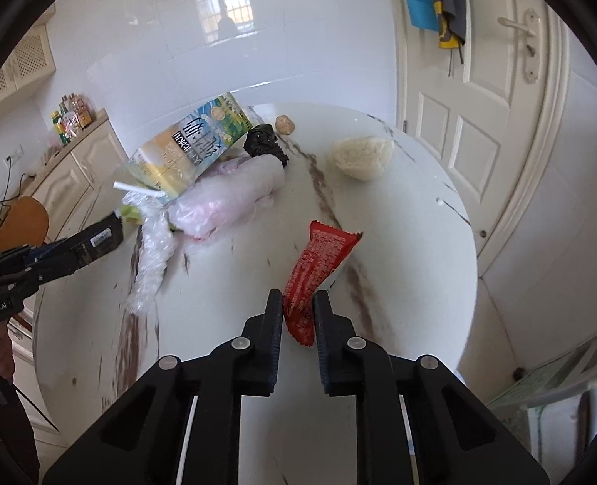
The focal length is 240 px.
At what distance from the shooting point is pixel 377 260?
0.489 feet

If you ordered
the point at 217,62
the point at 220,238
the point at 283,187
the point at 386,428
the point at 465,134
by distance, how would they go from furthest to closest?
1. the point at 217,62
2. the point at 465,134
3. the point at 283,187
4. the point at 220,238
5. the point at 386,428

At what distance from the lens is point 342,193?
196 mm

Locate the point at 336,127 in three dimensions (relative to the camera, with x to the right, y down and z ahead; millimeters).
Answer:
(50, -150, 284)

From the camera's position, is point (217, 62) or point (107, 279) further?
point (217, 62)

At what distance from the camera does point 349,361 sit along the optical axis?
7.3cm

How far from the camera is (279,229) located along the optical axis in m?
0.18

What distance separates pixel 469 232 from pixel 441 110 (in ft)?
3.48

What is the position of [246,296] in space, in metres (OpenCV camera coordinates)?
(-0.033, 0.035, 0.148)

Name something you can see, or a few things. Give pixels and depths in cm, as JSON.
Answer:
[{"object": "red wrapper", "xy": [317, 268], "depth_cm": 12.2}]

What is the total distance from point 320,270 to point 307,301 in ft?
0.06

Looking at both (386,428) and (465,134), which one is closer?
(386,428)

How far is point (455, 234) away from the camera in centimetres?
15.0

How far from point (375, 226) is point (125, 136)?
5.164 ft

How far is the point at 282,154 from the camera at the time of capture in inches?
9.12

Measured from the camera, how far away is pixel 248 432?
96 mm

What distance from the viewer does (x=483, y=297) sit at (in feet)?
2.52

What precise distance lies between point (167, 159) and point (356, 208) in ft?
0.49
